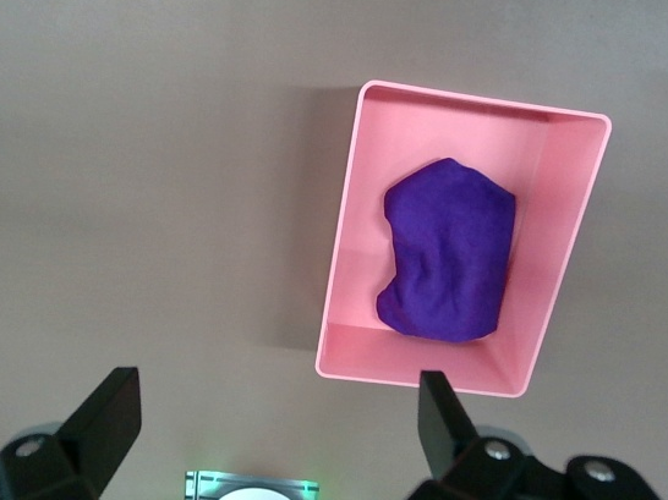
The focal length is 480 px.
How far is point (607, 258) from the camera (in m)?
0.592
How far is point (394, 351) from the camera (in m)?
0.580
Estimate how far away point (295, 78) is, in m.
0.525
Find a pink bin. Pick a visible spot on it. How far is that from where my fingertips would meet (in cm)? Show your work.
Where the fingertips would meet: pixel (285, 380), depth ≈ 16.4 cm
Pink bin: pixel (542, 152), depth ≈ 55.2 cm
Forward = object depth − fingertip depth = 55.2 − 16.4 = 38.8 cm
Right of the fingertips ≈ 27.6 cm
Down from the fingertips ≈ -12.6 cm
Distance = √(forward² + right² + down²) = √(38.8² + 27.6² + (-12.6)²) = 49.3 cm
